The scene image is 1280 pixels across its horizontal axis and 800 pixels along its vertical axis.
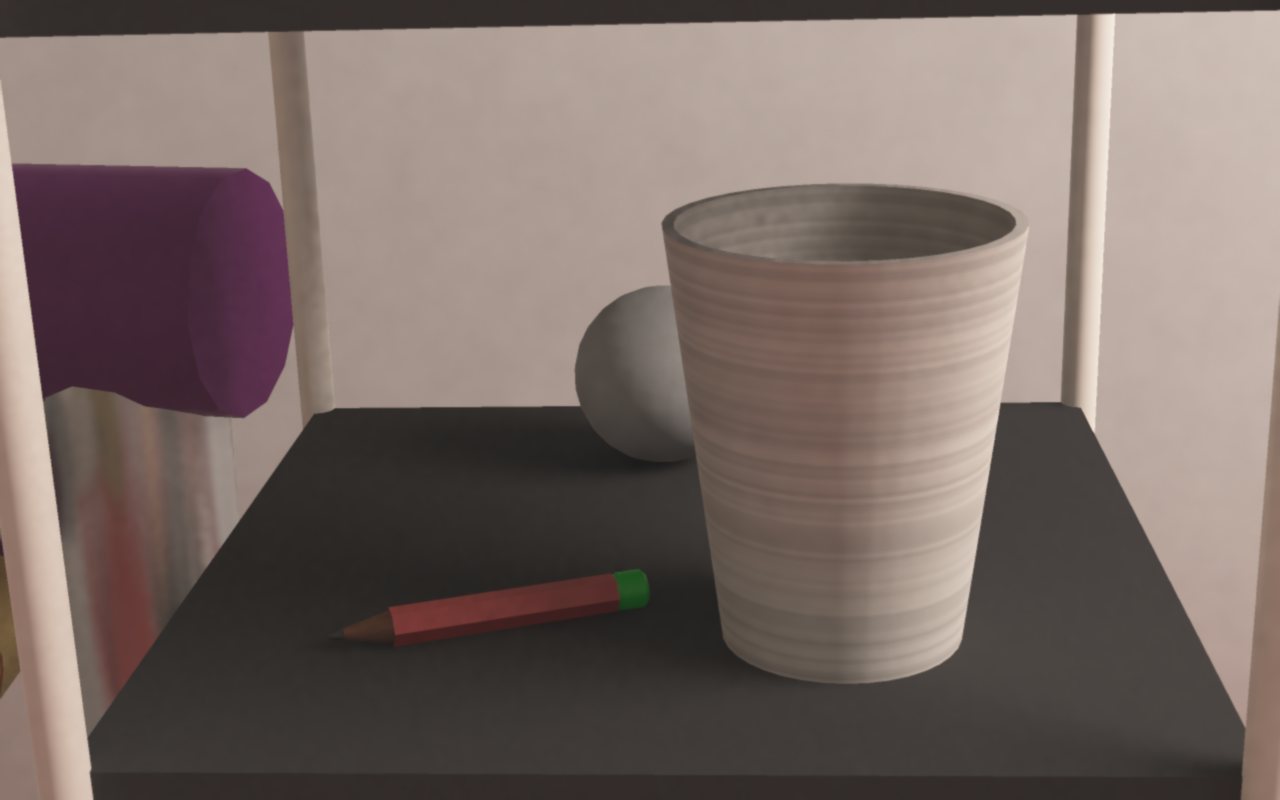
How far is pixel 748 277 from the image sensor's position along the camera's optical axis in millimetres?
426

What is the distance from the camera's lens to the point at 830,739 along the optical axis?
17.15 inches

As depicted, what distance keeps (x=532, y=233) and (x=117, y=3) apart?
31.08 inches

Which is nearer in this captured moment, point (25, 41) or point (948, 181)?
point (948, 181)

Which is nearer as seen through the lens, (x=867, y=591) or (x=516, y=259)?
(x=867, y=591)

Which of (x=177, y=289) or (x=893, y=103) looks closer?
(x=177, y=289)

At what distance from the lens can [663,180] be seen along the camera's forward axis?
1.138 m

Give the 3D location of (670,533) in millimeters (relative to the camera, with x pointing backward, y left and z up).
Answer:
(-558, -9, -39)

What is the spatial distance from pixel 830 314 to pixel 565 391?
776mm

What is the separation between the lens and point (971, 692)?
1.495ft

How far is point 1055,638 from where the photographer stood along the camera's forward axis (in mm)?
483

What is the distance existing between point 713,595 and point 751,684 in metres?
0.054

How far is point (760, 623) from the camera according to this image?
46.5 centimetres

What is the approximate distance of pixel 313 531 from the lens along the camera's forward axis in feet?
1.860

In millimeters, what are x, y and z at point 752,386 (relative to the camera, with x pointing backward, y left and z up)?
(-437, -26, 3)

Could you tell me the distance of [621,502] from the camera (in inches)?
22.94

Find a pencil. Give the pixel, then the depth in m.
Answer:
(501, 609), 0.492 m

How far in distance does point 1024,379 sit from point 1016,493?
56.7 centimetres
